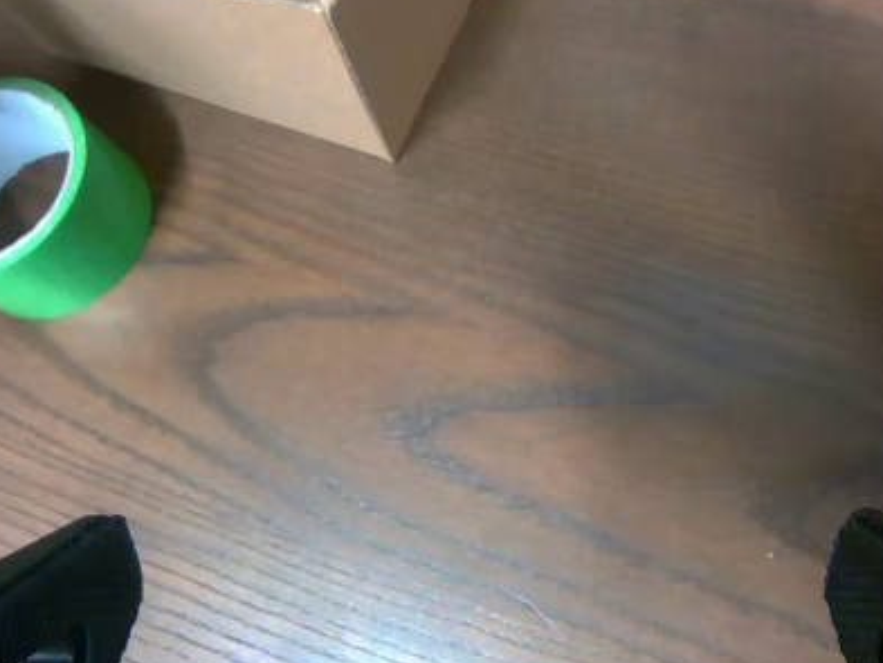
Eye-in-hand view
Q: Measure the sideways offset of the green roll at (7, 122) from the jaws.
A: Left by 20.1 cm.
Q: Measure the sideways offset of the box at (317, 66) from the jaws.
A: Left by 5.9 cm.
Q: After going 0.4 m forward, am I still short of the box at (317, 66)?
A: No.
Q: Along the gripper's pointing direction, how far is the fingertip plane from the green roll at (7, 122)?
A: About 23.6 cm.
